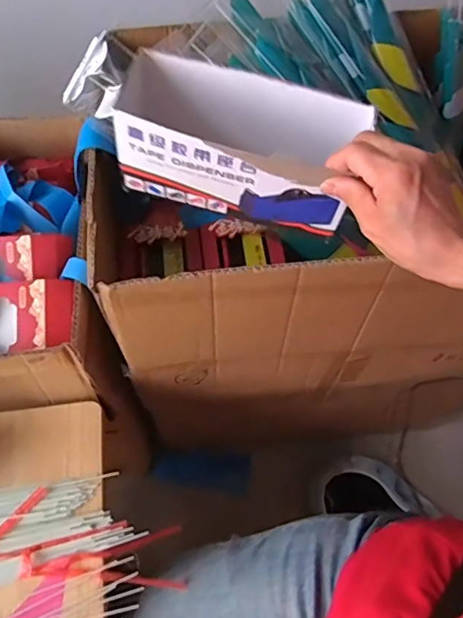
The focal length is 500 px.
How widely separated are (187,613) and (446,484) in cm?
101.4

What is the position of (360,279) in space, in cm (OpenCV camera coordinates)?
(12.7, -2.9, 49.6)

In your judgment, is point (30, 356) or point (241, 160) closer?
point (241, 160)

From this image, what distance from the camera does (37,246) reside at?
0.60 meters

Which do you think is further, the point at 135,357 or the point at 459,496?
the point at 459,496

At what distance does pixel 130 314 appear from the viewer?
1.658 feet

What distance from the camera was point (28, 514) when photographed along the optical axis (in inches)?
21.15

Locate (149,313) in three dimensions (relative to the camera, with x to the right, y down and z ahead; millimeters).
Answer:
(-84, 4, 509)

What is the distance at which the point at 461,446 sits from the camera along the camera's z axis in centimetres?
132.0

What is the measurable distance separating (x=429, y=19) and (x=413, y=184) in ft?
1.57

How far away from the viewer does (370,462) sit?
1.04m

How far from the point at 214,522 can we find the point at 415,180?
863 millimetres

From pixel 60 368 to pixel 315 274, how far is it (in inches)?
11.71

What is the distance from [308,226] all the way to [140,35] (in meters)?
0.40

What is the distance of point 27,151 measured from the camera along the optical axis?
743mm

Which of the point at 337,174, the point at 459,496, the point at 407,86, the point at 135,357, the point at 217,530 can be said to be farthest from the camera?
the point at 459,496

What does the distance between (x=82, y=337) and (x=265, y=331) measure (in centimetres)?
20.8

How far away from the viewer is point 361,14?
64.8 centimetres

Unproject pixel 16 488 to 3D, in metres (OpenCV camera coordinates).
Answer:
(-0.240, 0.199, 0.558)

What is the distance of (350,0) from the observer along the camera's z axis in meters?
0.65

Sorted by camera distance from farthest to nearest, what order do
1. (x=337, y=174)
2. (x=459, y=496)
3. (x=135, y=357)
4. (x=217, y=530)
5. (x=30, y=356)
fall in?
(x=459, y=496)
(x=217, y=530)
(x=135, y=357)
(x=30, y=356)
(x=337, y=174)

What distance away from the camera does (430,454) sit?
4.376ft

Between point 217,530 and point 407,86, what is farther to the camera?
point 217,530
